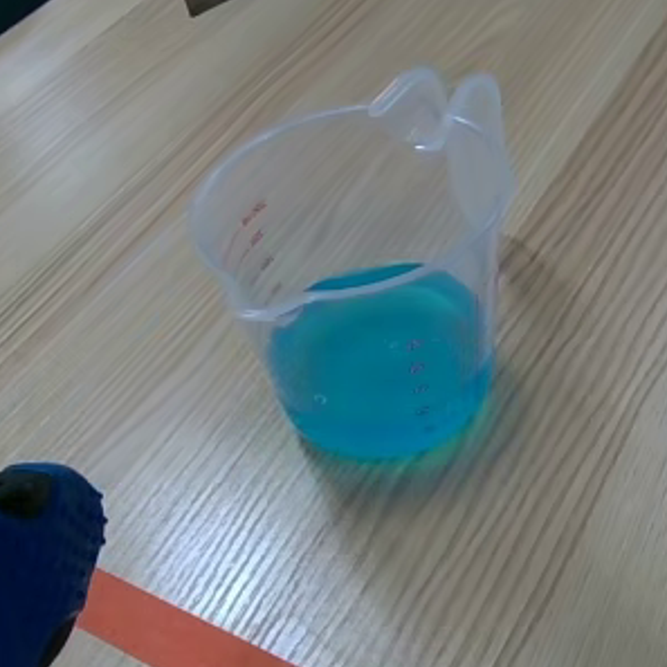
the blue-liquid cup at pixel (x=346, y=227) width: 76mm
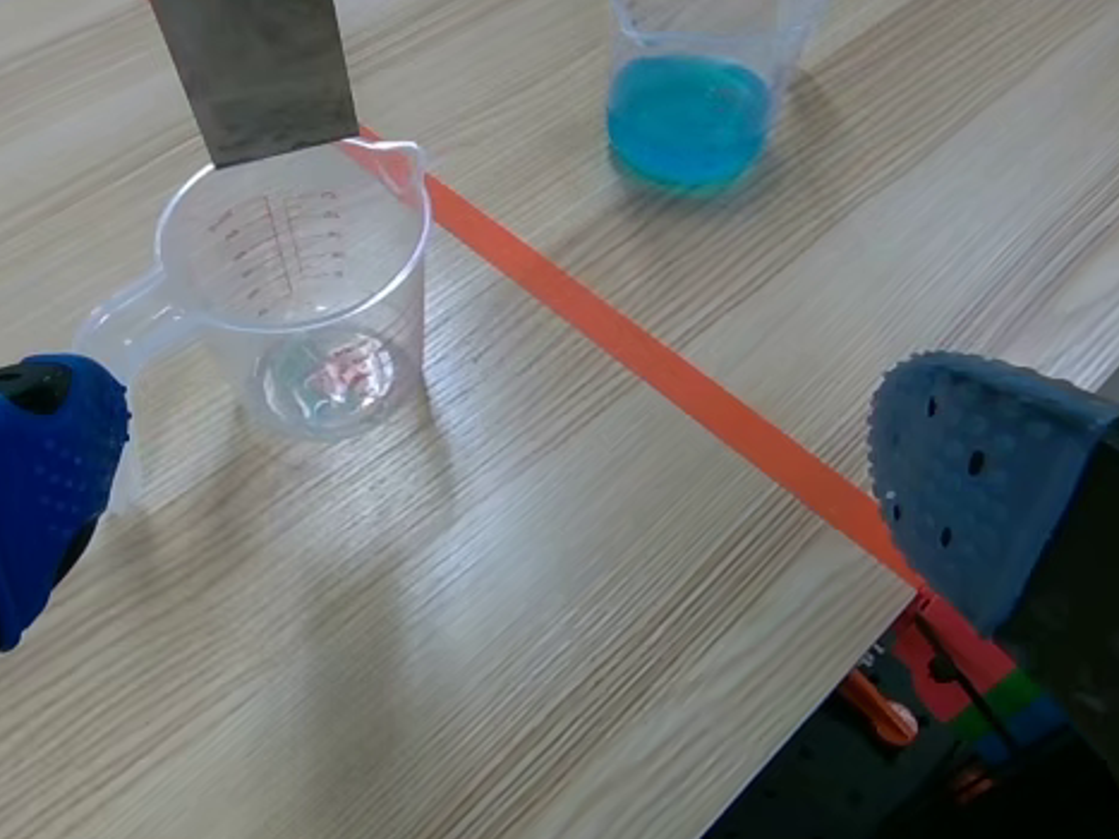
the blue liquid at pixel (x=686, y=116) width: 72mm
